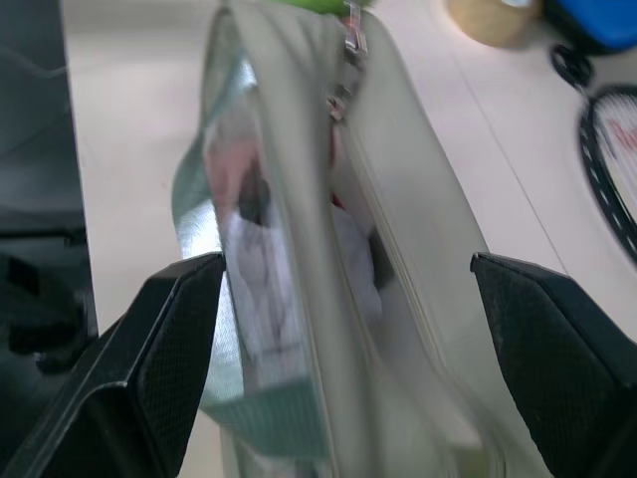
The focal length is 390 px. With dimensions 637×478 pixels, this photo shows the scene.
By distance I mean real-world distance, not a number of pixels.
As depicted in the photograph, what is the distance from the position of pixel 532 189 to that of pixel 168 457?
41.6 centimetres

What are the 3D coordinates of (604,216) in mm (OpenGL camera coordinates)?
(302, 23, -404)

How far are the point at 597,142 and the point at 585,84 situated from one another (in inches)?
4.02

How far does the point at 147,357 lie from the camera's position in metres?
0.061

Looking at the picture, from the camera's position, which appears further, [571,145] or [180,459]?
[571,145]

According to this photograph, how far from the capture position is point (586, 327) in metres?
0.065

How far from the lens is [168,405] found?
0.222 ft

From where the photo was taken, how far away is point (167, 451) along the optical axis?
67 millimetres

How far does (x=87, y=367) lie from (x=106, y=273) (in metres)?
0.215

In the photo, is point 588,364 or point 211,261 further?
point 211,261

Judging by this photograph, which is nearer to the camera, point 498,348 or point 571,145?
point 498,348

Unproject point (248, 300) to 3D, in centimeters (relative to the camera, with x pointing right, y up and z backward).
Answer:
(-1.8, -1.7, -11.1)

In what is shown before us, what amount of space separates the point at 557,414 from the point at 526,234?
33.7 cm

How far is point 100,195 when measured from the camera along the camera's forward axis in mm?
272

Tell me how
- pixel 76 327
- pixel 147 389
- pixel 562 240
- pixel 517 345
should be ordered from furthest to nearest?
1. pixel 76 327
2. pixel 562 240
3. pixel 517 345
4. pixel 147 389

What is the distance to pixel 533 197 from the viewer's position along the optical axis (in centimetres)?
38.9

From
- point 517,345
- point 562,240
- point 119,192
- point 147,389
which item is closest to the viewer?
point 147,389

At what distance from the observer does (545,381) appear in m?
0.072

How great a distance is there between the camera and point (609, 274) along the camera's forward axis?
374 millimetres

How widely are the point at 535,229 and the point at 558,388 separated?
0.349 m

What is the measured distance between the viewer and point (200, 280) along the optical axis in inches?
3.29

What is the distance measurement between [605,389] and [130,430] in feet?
0.238

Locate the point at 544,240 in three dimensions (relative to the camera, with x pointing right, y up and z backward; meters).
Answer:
(0.219, -0.002, -0.370)
